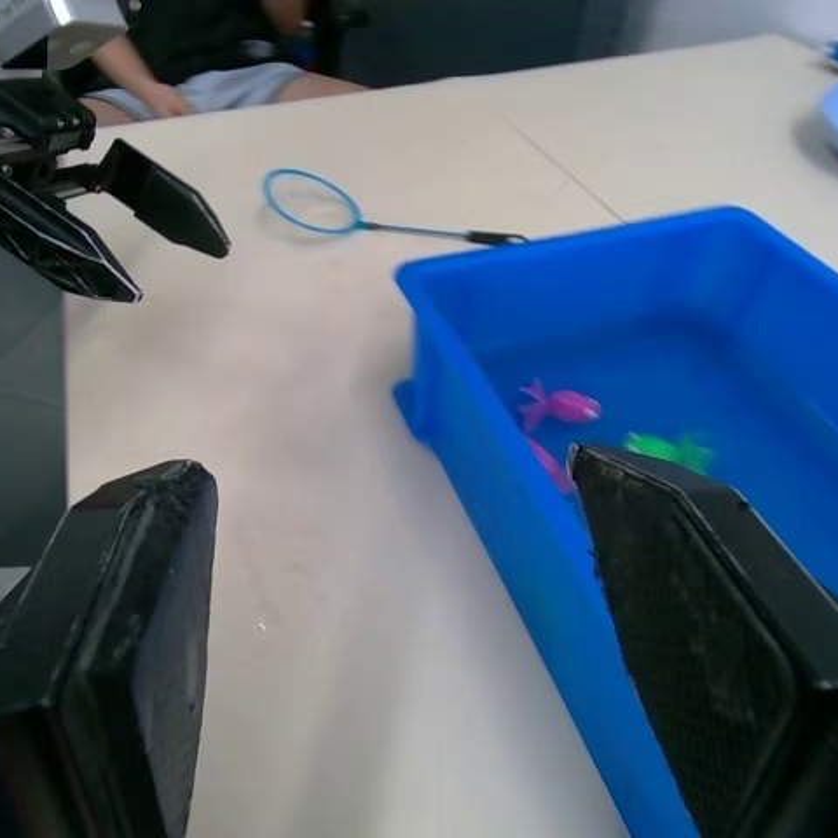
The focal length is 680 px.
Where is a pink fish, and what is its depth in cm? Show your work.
Location: (568, 405)
Edges: (520, 407), (585, 395)
Size in the image = sqrt((585 - 520)**2 + (407 - 395)**2) = 66 px
Physical size ~ 3.3 cm
Depth = focal length * physical size / size in the image = 680 * 3.3 / 66 = 34.0 cm
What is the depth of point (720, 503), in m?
0.071
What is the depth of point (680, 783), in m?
0.071
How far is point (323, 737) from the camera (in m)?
0.258
